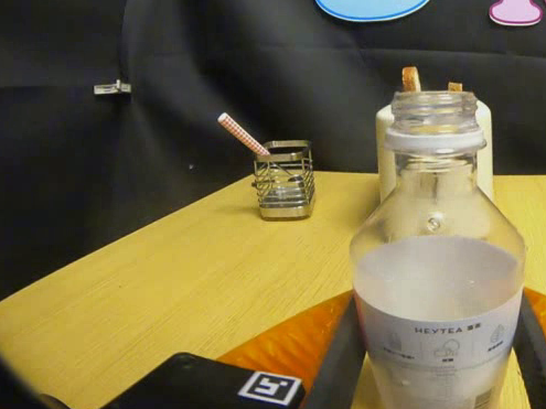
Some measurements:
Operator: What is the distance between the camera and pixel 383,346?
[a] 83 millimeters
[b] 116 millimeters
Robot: b
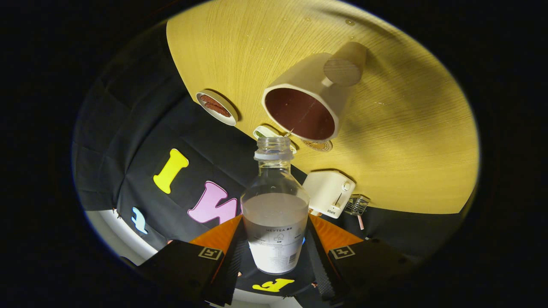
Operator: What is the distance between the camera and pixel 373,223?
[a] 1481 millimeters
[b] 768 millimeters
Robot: b
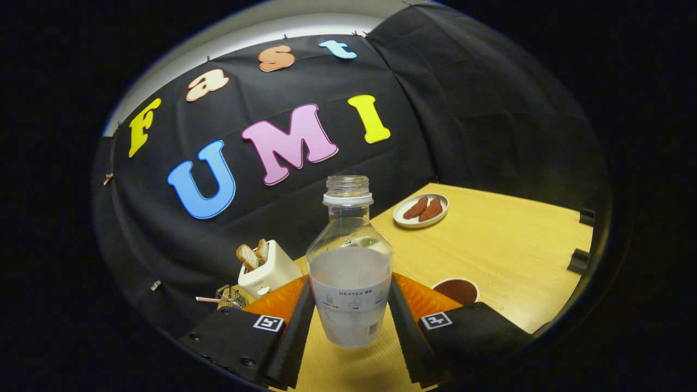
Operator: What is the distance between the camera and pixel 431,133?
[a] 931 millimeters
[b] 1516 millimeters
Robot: a
